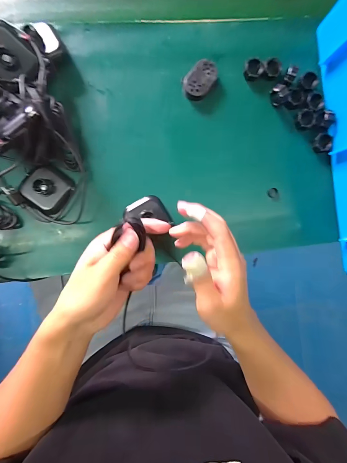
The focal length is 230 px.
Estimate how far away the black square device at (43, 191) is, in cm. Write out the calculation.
Edge pixels: (26, 176), (65, 205)
True size ≈ 6.4 cm
Size in the image = √((65 - 26)² + (205 - 176)²) = 49 px
Depth = focal length · true size / size in the image = 230 · 6.4 / 49 = 30.0 cm
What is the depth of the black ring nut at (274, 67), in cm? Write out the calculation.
Edge pixels: (273, 58), (273, 79)
True size ≈ 3.1 cm
Size in the image = 79 - 58 = 21 px
Depth = focal length · true size / size in the image = 230 · 3.1 / 21 = 34.0 cm
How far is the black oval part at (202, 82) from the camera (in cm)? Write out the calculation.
Edge pixels: (214, 63), (186, 97)
True size ≈ 6.1 cm
Size in the image = √((214 - 186)² + (97 - 63)²) = 44 px
Depth = focal length · true size / size in the image = 230 · 6.1 / 44 = 31.9 cm
